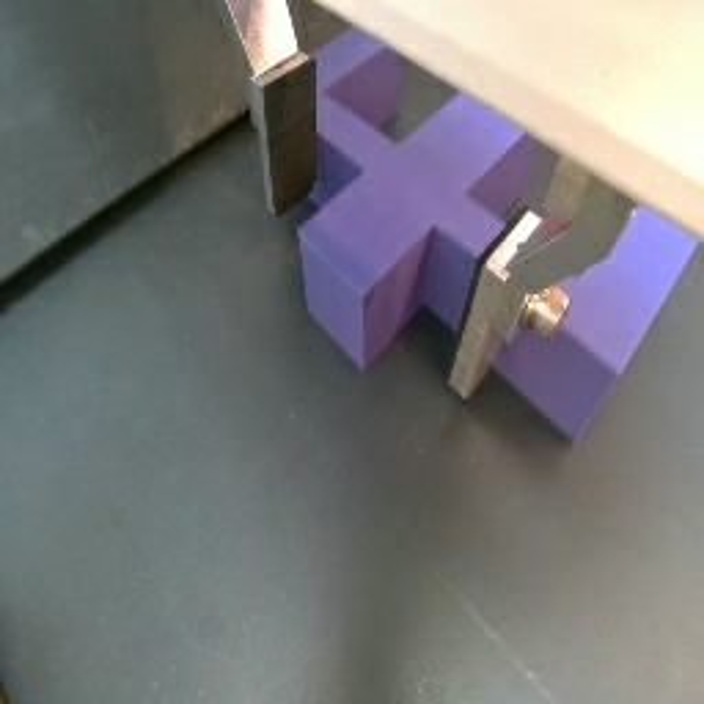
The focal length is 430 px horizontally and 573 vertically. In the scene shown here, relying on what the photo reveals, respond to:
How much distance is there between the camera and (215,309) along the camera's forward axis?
167 millimetres

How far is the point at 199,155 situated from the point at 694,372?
0.218 metres

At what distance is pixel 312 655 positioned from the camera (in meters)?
0.113

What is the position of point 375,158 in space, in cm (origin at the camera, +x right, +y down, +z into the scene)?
(1.2, -5.4, 15.7)

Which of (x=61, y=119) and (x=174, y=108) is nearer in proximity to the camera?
(x=61, y=119)

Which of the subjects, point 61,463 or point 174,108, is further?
point 174,108

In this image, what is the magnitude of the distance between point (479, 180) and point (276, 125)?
74mm

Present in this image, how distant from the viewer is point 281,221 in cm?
18.8

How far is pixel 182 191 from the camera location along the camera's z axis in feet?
0.656

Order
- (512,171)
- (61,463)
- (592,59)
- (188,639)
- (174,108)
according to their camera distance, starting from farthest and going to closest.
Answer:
(174,108), (512,171), (61,463), (188,639), (592,59)

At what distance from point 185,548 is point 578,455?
0.123 metres

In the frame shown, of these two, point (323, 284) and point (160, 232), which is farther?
point (160, 232)

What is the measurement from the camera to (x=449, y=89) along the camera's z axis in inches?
9.01

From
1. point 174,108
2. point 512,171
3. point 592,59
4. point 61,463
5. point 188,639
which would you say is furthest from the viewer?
point 174,108

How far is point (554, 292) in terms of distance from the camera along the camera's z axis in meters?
0.124

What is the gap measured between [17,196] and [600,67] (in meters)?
0.195

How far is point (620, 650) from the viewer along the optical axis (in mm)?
111

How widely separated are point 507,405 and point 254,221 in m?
0.119

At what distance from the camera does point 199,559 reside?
12.5cm

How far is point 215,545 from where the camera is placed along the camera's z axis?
12.6 cm

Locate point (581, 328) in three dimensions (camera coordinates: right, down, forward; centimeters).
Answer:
(6.7, -0.6, 12.0)

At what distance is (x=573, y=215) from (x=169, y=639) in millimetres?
130

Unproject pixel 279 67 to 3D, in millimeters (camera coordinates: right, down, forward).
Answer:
(-23, -76, 150)
